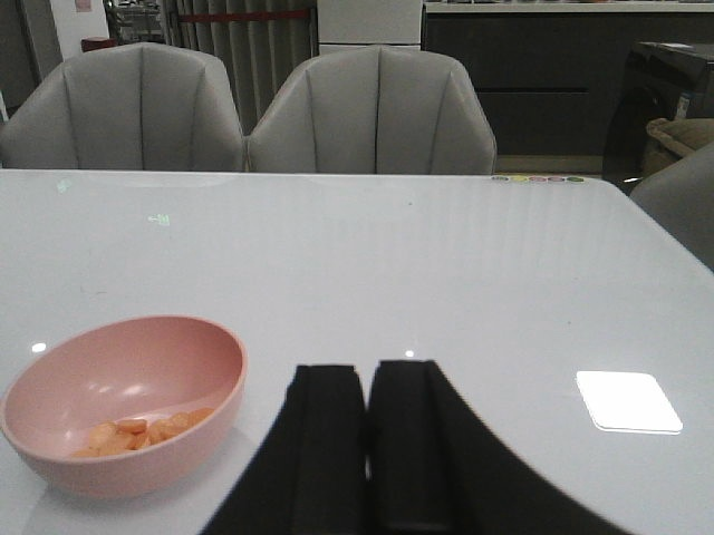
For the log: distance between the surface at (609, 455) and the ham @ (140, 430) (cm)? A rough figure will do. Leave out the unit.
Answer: 29
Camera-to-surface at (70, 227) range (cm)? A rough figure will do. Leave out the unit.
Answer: 68
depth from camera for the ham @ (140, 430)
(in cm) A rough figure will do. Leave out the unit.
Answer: 34
